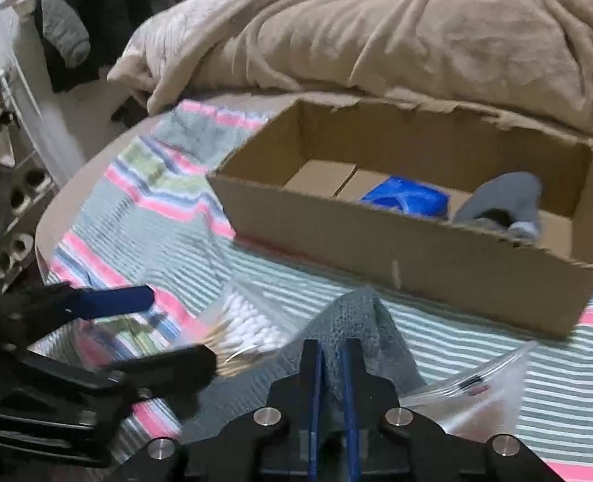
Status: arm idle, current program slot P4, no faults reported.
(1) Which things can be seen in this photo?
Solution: Cardboard box, blue packet, grey fabric items, bag of cotton swabs, clear zip bag, striped cloth, tan bedding, black gripper
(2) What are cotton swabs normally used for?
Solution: Cleaning or dabbing small areas
(3) Could you figure out which of the grey sock @ x=363, y=324 and the heaped tan duvet @ x=476, y=32 is farther away?
Solution: the heaped tan duvet
(4) Could you work out the distance between the grey sock @ x=363, y=324 and the spot at pixel x=478, y=379? Answer in cm.
Solution: 5.3 centimeters
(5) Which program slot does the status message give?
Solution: P4
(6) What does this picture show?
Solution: Black gripper jaws reach over a striped cloth where an open box and several small items are laid out.
